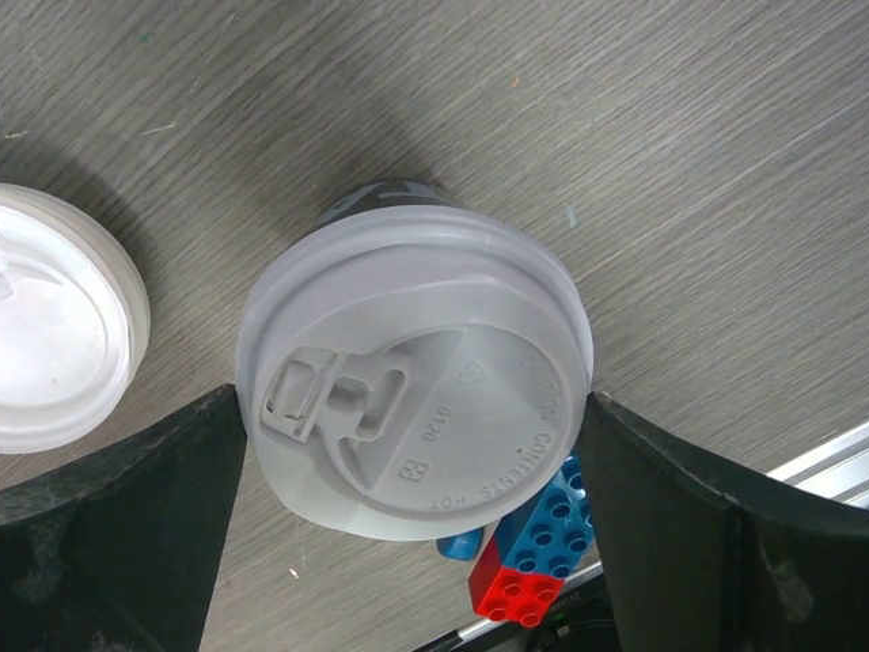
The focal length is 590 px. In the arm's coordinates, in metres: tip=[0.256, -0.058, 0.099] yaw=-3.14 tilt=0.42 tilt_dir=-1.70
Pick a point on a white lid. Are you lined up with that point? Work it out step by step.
White lid: at (3, 309)
Where the gripper would land: (410, 404)
Error right in the image: about -0.135 m
Error up in the image: about 0.003 m
Image right, in the arm's axes = (cos(yaw), sin(yaw)) = (cos(-3.14), sin(-3.14)) = (-1.000, -0.002)
Image up, in the arm's axes = (-sin(yaw), cos(yaw)) = (0.002, -1.000)
Move = error right * image right + error up * image up = -0.135 * (-1.000, -0.002) + 0.003 * (0.002, -1.000) = (0.135, -0.003) m
Target = tip + move = (0.256, -0.058) + (0.135, -0.003) = (0.391, -0.061) m
Distance to move = sqrt(0.135^2 + (-0.003)^2) = 0.135 m
Lined up (within 0.02 m)? 0.135 >= 0.02, so no
